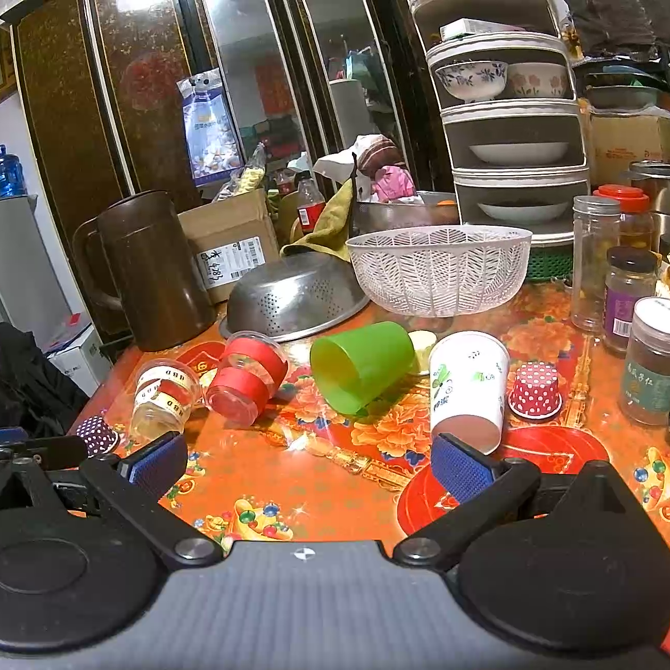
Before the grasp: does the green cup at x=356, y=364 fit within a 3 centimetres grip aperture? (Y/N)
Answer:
N.
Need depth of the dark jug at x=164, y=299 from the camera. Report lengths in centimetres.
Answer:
57.8
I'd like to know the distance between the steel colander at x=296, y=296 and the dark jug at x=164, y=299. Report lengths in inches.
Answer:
8.7
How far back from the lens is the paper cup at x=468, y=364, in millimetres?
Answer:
256
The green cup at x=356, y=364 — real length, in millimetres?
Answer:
94
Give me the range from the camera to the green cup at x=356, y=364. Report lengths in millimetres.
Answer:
303
